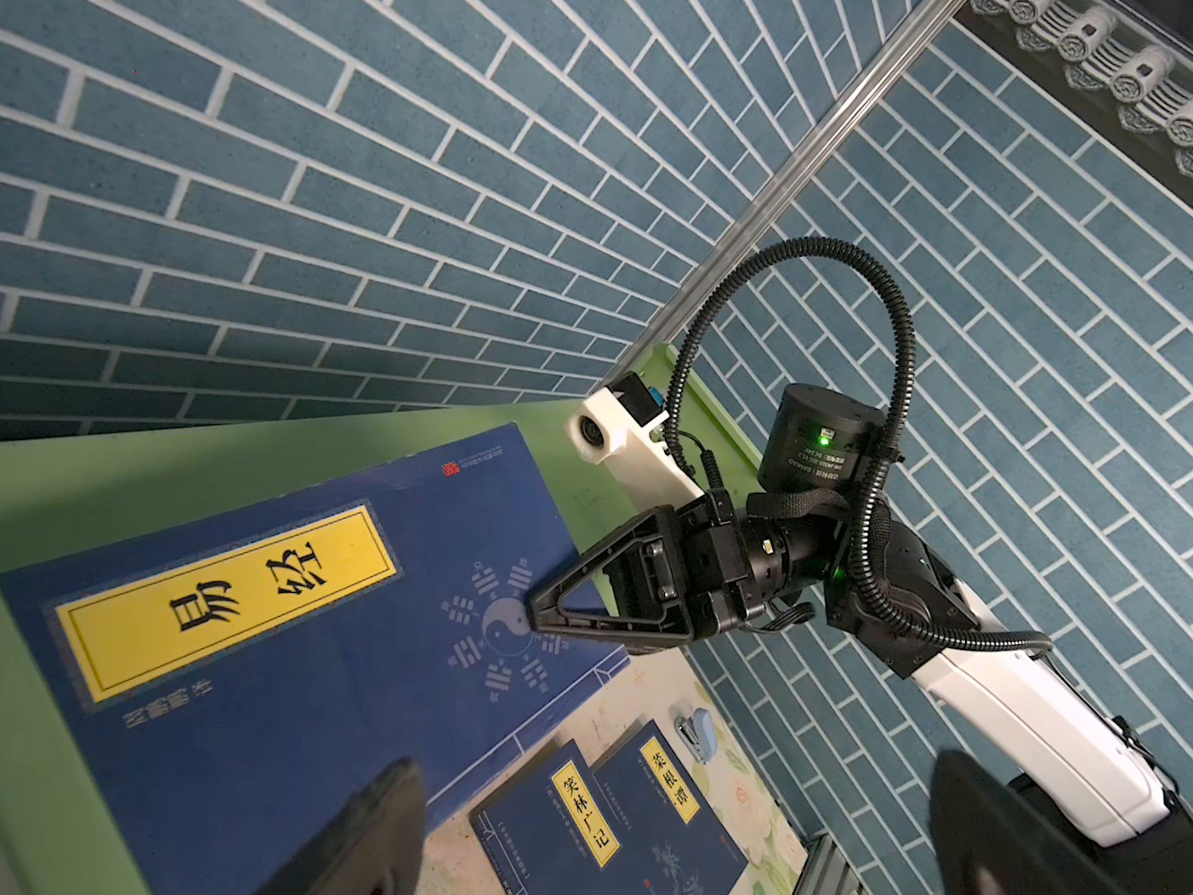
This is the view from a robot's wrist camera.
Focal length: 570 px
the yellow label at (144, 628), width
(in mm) 29 millimeters
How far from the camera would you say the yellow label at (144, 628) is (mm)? 180 millimeters
